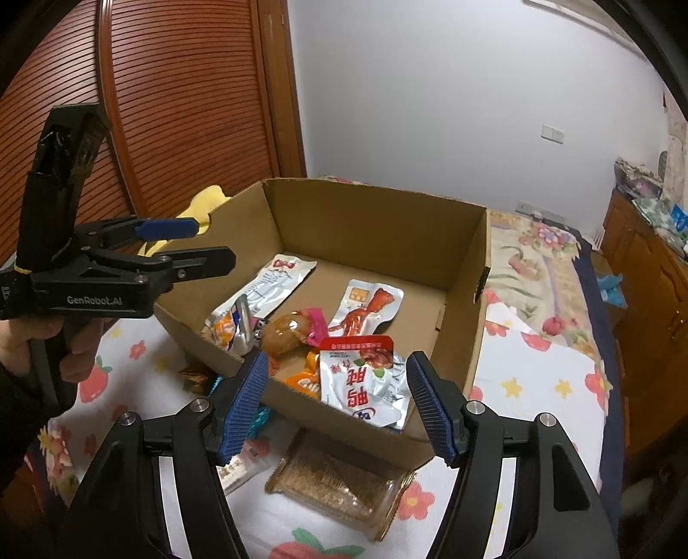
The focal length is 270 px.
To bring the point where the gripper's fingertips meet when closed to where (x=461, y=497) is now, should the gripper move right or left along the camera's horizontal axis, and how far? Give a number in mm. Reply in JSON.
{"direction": "right", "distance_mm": 28}

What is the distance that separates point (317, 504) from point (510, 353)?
0.812ft

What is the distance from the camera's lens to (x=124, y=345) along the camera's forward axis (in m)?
0.30

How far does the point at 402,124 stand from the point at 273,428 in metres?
2.02

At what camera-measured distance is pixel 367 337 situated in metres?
0.23

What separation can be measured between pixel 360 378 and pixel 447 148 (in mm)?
1914

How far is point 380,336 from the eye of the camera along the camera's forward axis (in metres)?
0.23

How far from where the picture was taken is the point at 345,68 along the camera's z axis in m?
1.51

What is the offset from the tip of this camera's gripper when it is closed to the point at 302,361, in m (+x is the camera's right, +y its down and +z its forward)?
(-0.037, 0.044, 0.143)

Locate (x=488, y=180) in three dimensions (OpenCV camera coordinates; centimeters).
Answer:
(110.4, -76.2, 159.7)

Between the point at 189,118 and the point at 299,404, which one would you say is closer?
the point at 299,404

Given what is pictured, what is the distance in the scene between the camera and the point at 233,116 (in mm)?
875

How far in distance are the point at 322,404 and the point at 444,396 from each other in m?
0.06

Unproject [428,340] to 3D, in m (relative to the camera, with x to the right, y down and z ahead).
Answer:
(0.101, 0.061, 0.275)

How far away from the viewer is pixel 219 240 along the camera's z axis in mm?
316

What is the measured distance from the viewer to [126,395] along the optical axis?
0.24 metres

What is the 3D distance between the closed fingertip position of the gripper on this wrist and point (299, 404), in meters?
0.04

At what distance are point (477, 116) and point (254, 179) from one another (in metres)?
1.50

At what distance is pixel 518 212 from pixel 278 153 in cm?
172.9

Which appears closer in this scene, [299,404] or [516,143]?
[299,404]

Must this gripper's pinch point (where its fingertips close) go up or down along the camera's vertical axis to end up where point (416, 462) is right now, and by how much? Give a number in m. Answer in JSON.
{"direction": "down", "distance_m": 0.074}

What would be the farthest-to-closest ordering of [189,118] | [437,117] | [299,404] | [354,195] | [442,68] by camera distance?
[437,117] → [442,68] → [189,118] → [354,195] → [299,404]

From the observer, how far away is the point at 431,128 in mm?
1567

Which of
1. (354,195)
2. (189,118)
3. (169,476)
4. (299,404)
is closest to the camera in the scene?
(299,404)

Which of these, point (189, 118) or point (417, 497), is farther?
point (189, 118)

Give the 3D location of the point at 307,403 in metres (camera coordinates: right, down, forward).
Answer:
(-0.015, 0.061, 0.126)

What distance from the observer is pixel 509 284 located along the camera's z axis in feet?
2.40
